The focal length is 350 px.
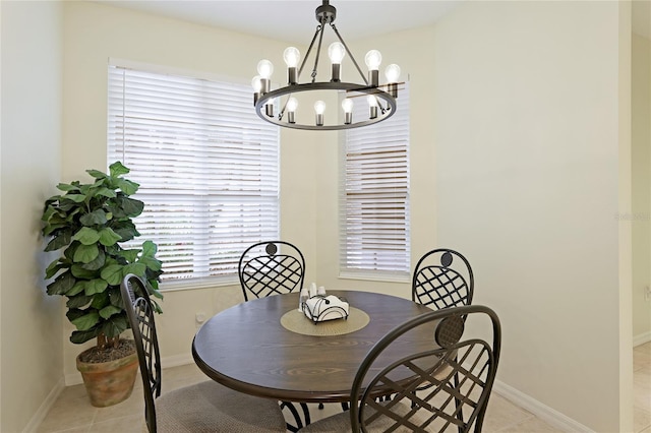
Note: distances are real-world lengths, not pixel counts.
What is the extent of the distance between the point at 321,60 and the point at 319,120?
1502 millimetres

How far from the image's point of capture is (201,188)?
10.2 ft

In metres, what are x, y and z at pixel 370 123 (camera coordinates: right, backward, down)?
(0.28, -2.12, -0.57)

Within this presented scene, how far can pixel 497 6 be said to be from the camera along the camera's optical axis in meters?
2.57

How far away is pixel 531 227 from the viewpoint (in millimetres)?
2340

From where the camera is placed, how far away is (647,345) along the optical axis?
3.34 m

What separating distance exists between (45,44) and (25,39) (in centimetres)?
31

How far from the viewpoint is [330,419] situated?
4.60 ft

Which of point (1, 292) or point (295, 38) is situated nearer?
point (1, 292)

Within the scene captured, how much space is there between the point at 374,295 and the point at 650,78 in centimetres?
350

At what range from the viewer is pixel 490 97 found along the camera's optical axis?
8.60 ft

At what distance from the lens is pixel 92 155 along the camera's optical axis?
2.74 metres

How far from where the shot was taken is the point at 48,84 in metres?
2.38

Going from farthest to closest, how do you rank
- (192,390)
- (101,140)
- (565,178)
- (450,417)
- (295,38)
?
(295,38) > (101,140) > (565,178) > (192,390) > (450,417)

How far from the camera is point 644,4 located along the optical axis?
106 inches

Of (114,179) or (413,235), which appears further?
(413,235)

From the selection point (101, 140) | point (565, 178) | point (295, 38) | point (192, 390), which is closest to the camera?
point (192, 390)

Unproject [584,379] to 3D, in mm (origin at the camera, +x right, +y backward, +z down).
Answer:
(1522, -2047, 960)

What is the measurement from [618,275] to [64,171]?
374cm

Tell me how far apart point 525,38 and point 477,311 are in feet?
7.31

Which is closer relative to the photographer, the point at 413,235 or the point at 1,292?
the point at 1,292

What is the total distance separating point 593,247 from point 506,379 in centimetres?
114

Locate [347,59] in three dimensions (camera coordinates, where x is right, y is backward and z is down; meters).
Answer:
(0.22, -3.50, -1.58)
